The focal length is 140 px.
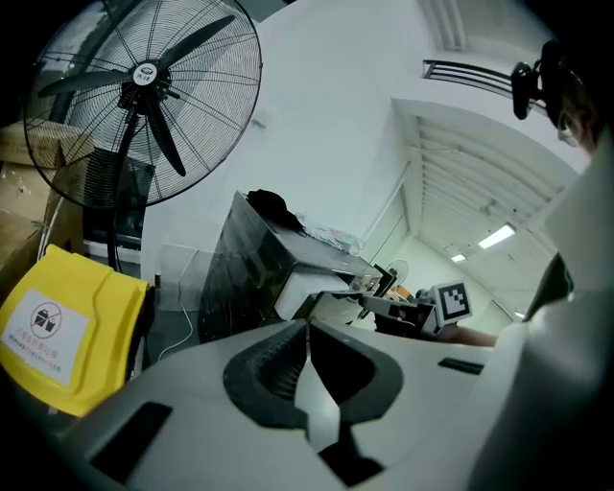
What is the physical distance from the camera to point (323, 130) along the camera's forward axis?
33.03 inches

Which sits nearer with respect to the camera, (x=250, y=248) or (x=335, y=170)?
(x=250, y=248)

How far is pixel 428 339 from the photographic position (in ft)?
0.525

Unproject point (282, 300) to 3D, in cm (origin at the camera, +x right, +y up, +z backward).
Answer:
(-4.1, -9.3, -24.4)

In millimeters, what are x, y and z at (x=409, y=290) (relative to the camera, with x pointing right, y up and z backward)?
(3580, -1461, -4283)

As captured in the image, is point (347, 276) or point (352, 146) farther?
point (352, 146)

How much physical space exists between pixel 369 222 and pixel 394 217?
4.877ft

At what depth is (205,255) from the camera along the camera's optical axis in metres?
0.645

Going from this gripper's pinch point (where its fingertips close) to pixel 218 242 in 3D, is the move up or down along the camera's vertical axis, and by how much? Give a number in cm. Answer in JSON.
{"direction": "up", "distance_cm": 7.9}

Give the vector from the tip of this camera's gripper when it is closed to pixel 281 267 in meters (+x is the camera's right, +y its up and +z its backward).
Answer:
(-0.050, 0.020, -0.138)

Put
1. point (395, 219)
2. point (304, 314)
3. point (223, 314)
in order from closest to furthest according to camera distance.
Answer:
point (304, 314), point (223, 314), point (395, 219)

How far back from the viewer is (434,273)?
152.62 inches

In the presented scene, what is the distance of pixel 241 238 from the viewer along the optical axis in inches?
15.54

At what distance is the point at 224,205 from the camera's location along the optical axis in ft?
2.485

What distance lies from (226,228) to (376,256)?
372.8cm

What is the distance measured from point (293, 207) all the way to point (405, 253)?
16.413ft

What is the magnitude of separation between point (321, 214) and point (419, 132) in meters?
1.871

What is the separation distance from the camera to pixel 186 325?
2.150 ft

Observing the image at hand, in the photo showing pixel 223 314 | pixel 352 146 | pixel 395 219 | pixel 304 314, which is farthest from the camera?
pixel 395 219

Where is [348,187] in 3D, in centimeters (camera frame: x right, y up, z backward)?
(41.7, 58.7, -130.8)

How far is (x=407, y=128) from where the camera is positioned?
4.189ft

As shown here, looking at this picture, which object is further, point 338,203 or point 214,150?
point 338,203

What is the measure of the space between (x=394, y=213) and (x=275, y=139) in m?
3.011

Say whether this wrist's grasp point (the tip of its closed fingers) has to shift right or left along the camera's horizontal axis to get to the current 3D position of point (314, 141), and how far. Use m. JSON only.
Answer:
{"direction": "right", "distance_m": 0.050}

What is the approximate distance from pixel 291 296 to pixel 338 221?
4.518 feet

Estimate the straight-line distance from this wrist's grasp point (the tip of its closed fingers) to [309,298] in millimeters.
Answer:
116

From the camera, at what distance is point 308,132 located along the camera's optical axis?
0.794m
